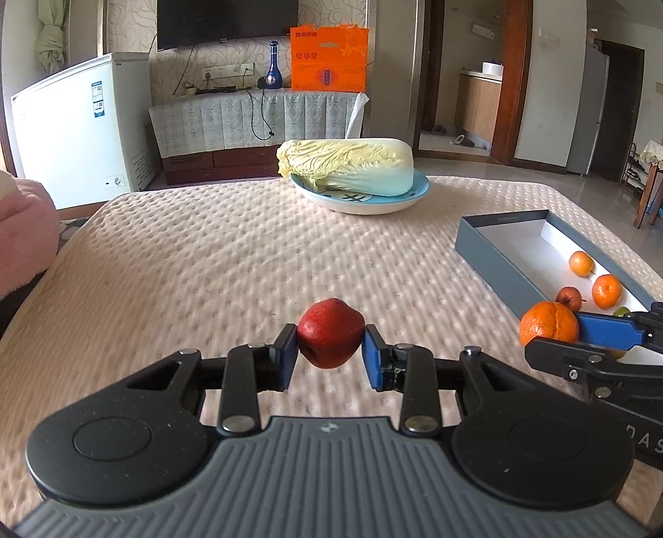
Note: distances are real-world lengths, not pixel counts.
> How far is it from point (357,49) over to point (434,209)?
Roughly 1386 mm.
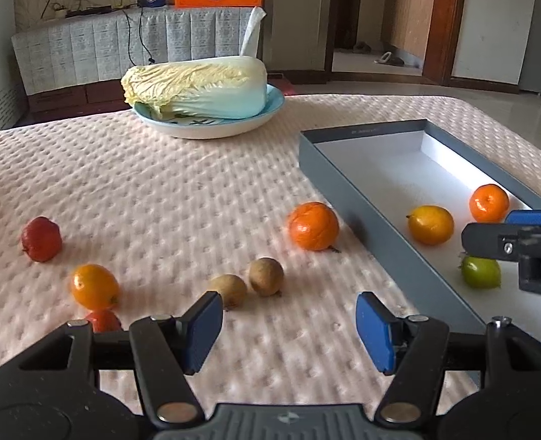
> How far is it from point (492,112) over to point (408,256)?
Roughly 2532 mm.
